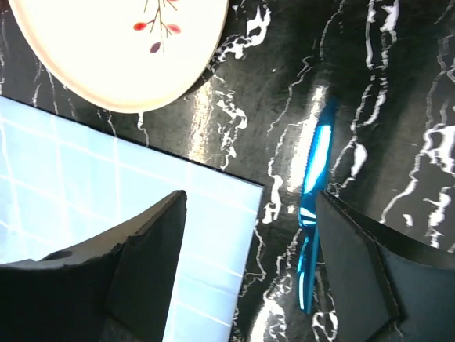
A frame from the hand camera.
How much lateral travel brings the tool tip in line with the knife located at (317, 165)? right: 5 centimeters
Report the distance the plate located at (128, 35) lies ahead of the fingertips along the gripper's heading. 16 centimeters
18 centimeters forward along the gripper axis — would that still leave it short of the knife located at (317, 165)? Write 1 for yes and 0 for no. 0
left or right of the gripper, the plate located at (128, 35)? left
